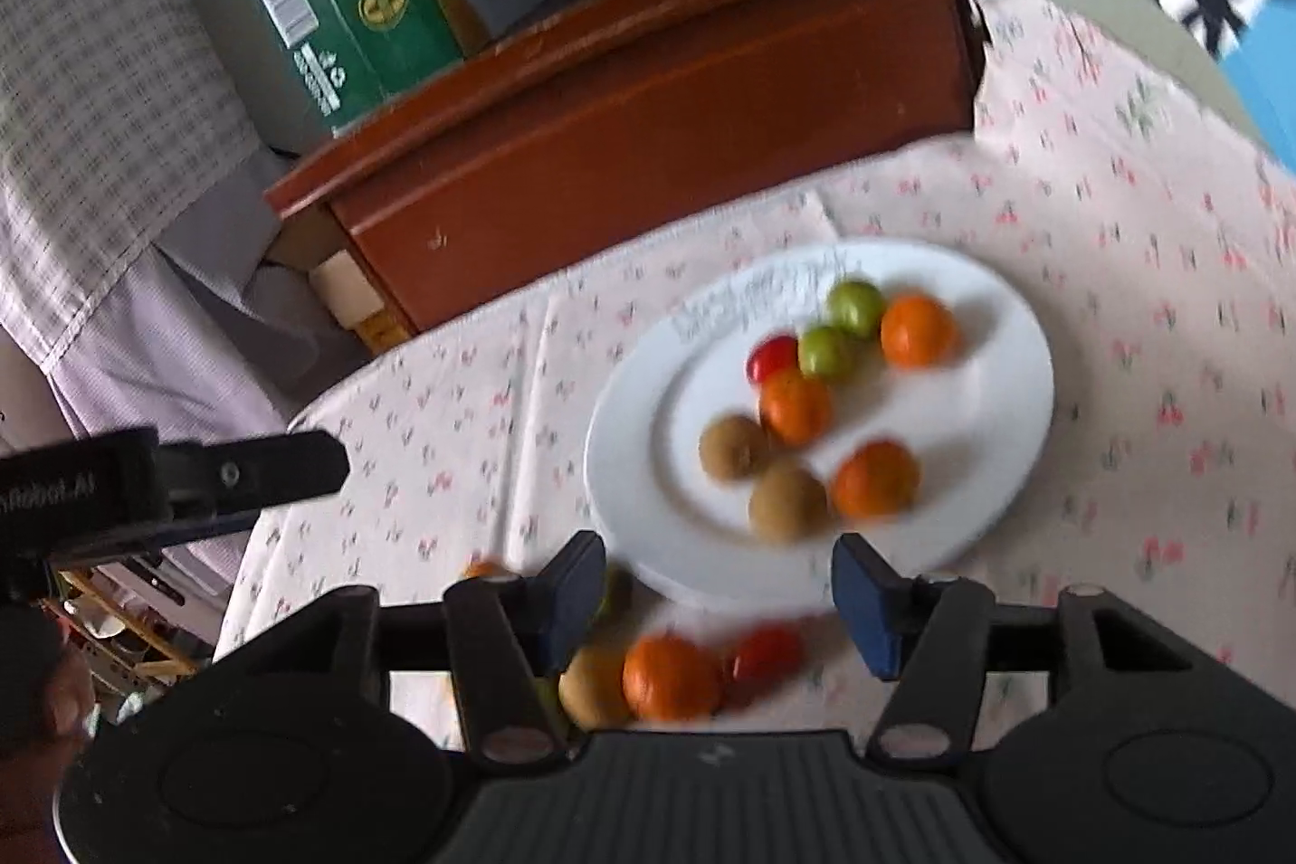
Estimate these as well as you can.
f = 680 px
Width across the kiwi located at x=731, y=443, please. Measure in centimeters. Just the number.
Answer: 2.8
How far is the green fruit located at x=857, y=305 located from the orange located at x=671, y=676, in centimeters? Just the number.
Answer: 17.5
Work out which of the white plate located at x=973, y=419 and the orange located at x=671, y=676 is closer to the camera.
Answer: orange
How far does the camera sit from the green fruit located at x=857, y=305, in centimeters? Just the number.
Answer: 29.1
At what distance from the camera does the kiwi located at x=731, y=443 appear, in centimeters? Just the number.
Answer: 26.0
